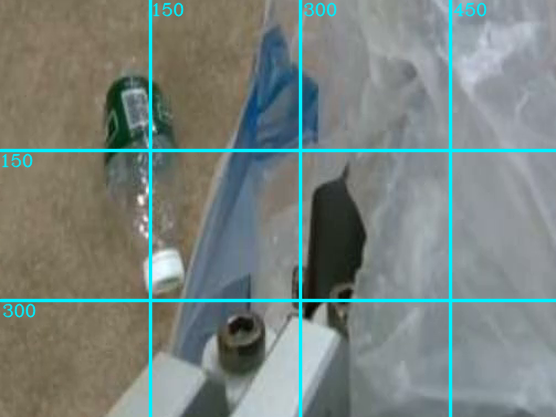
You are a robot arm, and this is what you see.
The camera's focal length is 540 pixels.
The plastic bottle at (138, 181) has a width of 55 mm.
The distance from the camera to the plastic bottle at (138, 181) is 434 mm.
